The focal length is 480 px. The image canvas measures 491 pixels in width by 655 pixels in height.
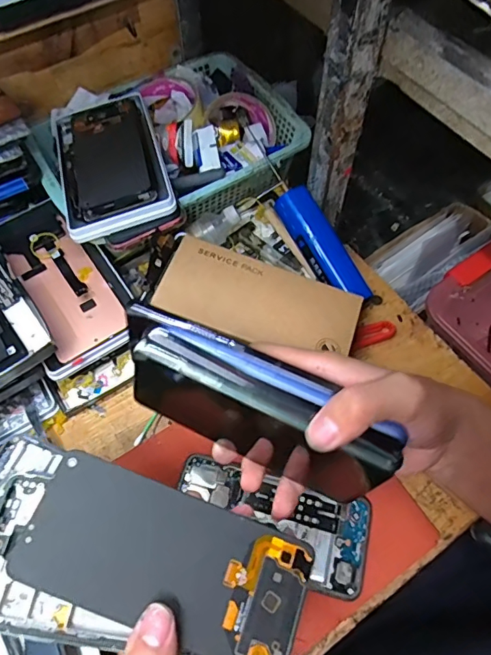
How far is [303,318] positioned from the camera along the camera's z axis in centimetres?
40.9

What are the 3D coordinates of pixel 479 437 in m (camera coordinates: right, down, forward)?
(0.145, 0.068, 0.294)

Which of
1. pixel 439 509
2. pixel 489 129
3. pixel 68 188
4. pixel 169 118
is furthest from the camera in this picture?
pixel 169 118

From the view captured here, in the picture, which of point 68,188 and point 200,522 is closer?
point 200,522

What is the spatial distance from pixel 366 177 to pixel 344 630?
663 mm

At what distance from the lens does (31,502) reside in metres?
0.26

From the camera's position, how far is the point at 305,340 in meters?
0.40

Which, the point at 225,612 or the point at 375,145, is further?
the point at 375,145

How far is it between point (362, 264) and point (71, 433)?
341mm

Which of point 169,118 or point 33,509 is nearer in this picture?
point 33,509

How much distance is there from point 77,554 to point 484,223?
0.62 m

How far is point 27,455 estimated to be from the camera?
289 millimetres

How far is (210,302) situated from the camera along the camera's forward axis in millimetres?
404

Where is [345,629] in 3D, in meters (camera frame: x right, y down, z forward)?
(0.076, 0.228, 0.359)

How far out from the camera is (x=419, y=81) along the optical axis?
1.121 feet

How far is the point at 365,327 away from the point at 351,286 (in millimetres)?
50

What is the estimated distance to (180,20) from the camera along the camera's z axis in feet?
1.71

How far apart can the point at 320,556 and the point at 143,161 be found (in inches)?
14.85

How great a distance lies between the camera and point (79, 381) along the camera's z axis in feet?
1.48

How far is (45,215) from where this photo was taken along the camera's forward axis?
47.9 centimetres

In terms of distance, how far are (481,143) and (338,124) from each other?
11.6 cm

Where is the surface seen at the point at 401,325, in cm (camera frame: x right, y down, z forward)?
(15.8, -0.2, 48.3)

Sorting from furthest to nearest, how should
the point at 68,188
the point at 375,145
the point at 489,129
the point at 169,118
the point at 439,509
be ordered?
the point at 375,145 > the point at 169,118 > the point at 68,188 > the point at 439,509 > the point at 489,129
